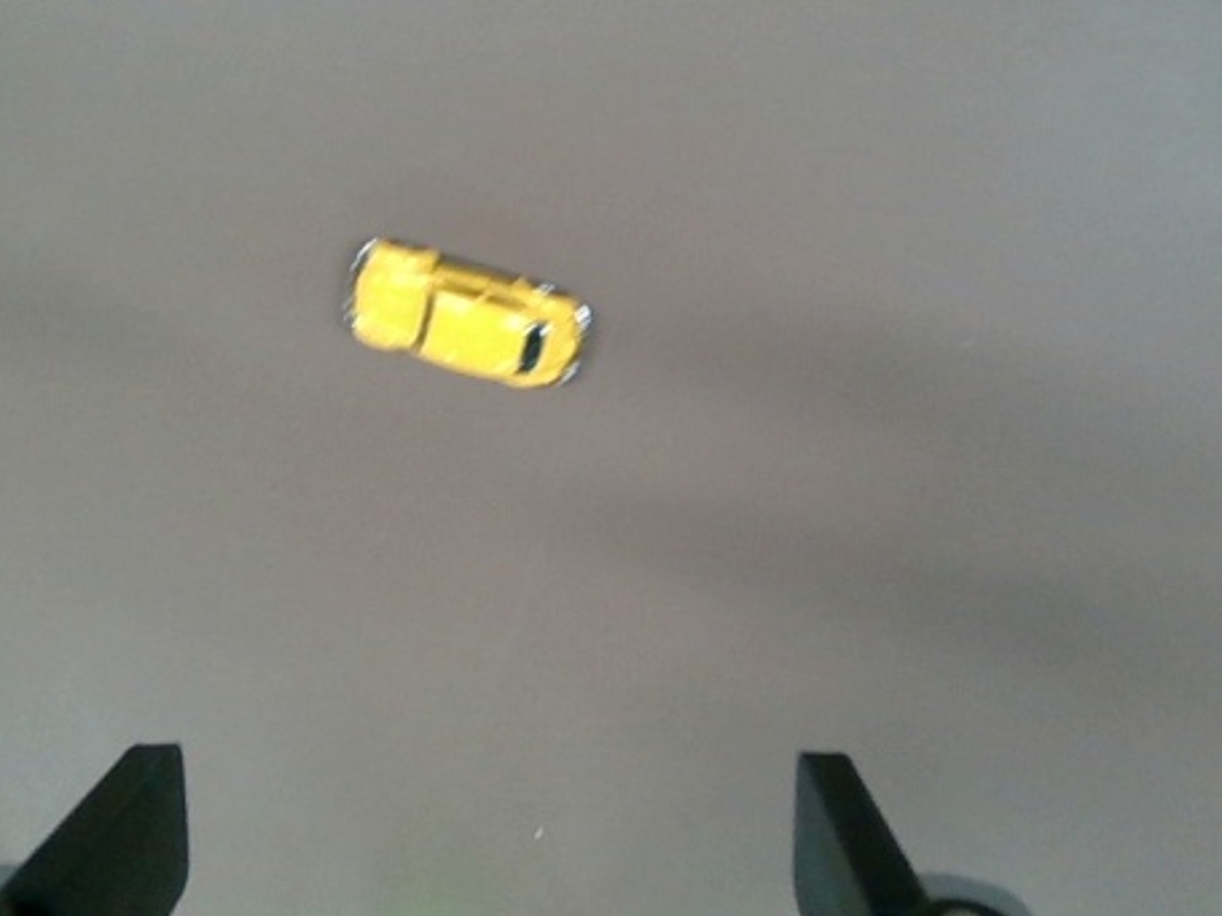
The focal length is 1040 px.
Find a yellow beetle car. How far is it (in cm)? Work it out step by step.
Position in the image: (468, 318)
Edge pixels: (349, 282), (583, 351)
Apparent size = √((583 - 349)² + (351 - 282)²) = 244 px
Physical size ≈ 11.3 cm
Depth = focal length × physical size / apparent size = 1040 × 11.3 / 244 = 48.2 cm
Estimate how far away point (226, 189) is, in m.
0.482
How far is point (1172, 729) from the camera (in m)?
0.555
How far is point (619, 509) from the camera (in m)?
0.528
